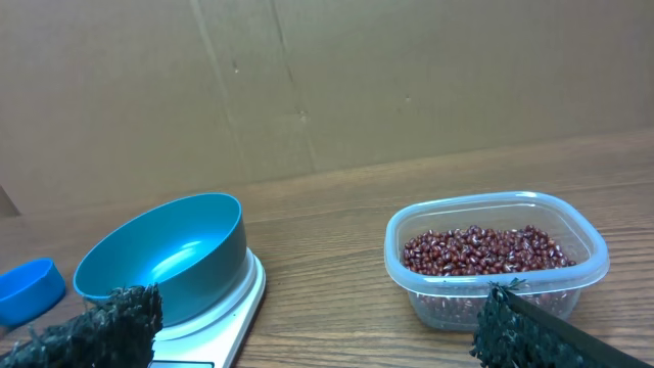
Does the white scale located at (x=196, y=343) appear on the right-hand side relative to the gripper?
no
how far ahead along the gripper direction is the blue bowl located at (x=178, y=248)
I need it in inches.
10.5in
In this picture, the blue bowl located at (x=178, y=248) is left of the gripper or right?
left
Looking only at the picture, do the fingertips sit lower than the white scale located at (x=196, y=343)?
no
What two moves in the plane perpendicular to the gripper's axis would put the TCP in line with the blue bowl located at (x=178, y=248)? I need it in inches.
left: 7.2in and down: 6.9in
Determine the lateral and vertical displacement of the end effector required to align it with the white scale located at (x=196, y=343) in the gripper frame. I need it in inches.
left: 4.7in and down: 7.5in
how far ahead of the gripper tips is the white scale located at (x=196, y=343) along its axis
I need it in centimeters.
14.2cm
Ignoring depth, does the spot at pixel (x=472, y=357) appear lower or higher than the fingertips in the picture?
lower
